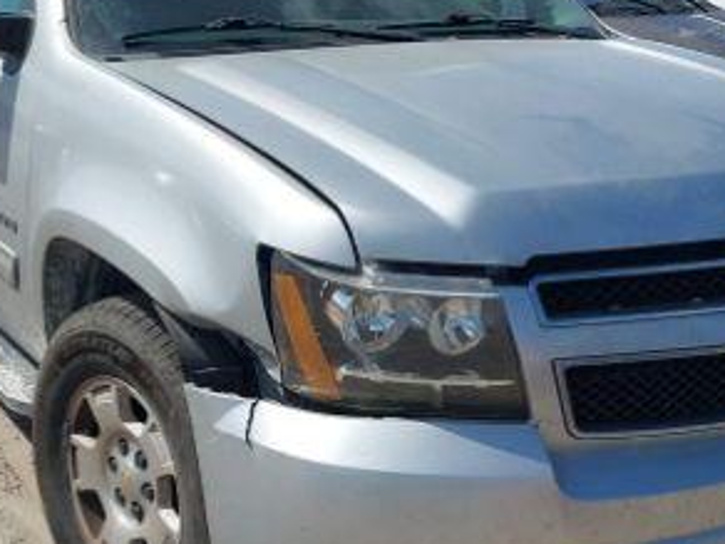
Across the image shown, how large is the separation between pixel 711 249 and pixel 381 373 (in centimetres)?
68

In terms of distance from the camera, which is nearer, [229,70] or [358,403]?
[358,403]

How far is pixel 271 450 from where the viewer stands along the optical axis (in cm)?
223

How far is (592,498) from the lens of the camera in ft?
7.36

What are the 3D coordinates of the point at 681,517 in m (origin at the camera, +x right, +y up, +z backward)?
(0.59, -0.45, -2.33)

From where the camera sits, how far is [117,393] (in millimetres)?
2753

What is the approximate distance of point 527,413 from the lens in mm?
2243

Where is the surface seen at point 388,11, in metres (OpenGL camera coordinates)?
(0.07, 0.76, -3.50)

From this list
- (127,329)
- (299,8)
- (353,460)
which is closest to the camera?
(353,460)

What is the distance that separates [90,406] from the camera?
2.86 metres

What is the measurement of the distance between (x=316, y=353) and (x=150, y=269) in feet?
1.55

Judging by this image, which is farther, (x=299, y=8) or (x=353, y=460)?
(x=299, y=8)

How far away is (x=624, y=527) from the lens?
2.28 metres

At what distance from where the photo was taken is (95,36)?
3.04m

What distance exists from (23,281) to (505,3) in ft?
5.65

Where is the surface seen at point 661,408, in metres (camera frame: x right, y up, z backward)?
(0.56, -0.26, -2.36)

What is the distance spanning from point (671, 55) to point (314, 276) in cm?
176

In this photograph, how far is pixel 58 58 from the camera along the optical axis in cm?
300

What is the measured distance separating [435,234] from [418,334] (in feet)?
0.60

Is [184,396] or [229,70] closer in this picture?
[184,396]

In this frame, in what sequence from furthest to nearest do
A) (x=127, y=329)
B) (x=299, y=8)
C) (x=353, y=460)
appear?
(x=299, y=8) → (x=127, y=329) → (x=353, y=460)

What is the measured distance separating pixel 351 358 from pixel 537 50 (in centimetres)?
146

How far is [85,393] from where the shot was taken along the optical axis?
2.87 m
